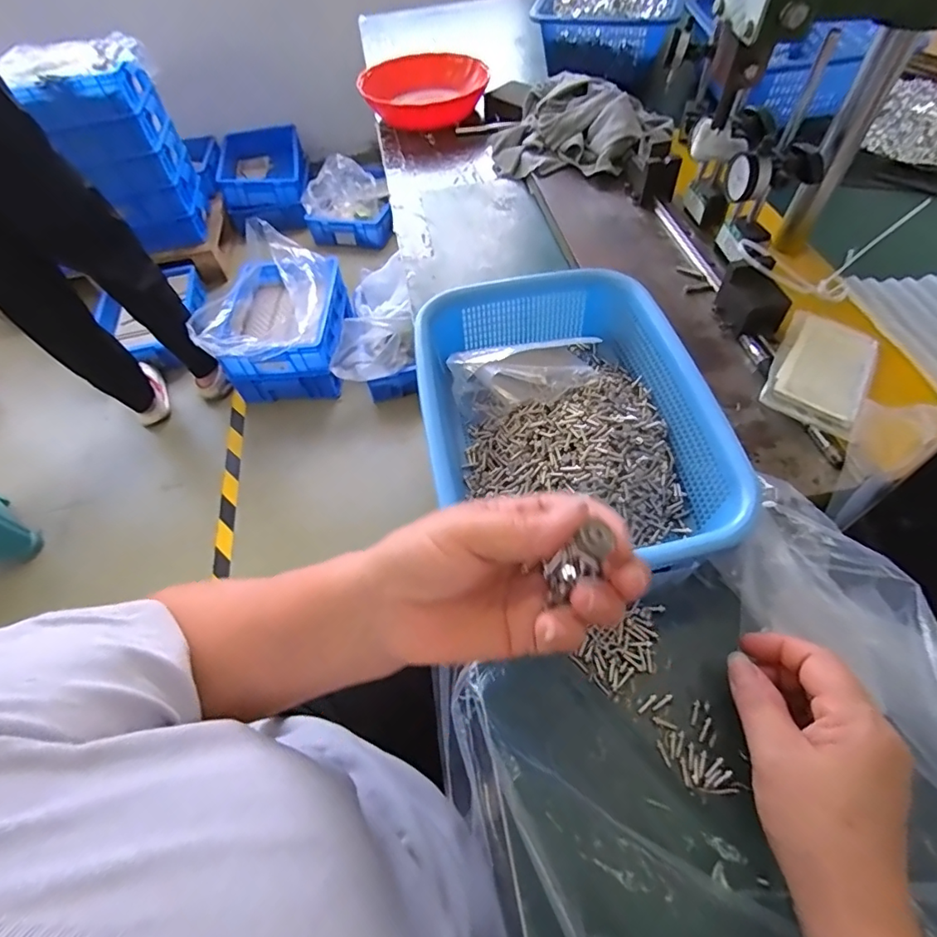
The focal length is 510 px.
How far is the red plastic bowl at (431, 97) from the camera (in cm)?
85.1
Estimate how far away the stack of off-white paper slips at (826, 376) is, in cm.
43.6
